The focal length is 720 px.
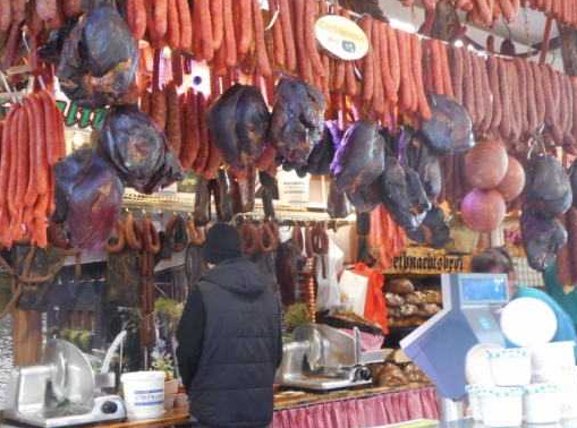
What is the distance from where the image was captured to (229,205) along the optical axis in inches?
175

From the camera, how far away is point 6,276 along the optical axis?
5.69m

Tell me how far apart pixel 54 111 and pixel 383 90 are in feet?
4.59

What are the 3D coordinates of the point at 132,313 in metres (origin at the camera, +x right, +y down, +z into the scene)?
(-1.38, 0.87, 6.28)

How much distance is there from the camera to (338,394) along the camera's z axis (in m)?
5.77

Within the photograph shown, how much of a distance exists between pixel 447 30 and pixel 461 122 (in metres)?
0.74

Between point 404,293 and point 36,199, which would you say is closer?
point 36,199

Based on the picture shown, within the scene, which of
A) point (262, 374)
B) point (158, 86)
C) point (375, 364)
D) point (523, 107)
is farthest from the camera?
point (375, 364)

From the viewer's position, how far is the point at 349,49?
9.85 feet

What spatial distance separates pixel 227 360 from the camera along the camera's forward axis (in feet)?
14.1

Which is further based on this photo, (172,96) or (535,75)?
(535,75)

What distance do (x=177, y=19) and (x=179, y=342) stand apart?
2455 millimetres

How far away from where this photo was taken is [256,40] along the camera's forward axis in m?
2.71

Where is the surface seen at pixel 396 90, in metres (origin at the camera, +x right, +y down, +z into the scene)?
(0.47, -0.54, 3.16)

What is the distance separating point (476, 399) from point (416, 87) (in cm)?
142

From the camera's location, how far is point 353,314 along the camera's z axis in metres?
7.07

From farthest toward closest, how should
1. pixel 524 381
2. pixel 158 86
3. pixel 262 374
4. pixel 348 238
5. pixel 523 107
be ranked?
pixel 348 238
pixel 262 374
pixel 523 107
pixel 158 86
pixel 524 381

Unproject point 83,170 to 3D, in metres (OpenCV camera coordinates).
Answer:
(-0.70, -0.15, 2.44)

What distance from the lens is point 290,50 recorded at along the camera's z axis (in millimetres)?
2825

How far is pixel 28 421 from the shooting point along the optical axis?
4.55 m

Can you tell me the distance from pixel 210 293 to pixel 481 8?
2.19 meters

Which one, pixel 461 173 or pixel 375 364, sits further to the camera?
pixel 375 364

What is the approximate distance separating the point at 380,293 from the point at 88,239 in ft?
17.0
